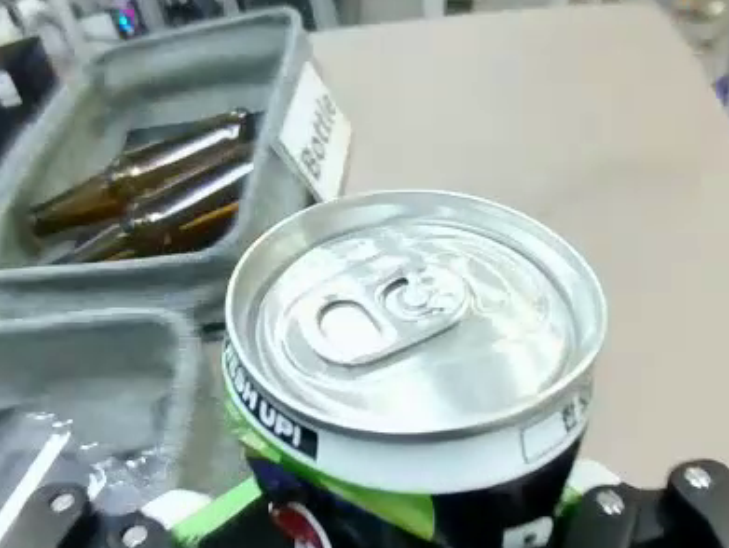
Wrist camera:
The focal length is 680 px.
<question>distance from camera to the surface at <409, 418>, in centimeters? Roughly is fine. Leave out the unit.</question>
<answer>9</answer>
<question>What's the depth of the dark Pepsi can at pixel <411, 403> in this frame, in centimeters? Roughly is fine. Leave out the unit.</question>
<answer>9</answer>
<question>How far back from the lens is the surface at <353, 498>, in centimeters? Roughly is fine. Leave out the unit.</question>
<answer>9</answer>
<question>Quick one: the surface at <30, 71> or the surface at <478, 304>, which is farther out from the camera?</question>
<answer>surface at <30, 71></answer>
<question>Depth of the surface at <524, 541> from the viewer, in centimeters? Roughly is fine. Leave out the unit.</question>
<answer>10</answer>
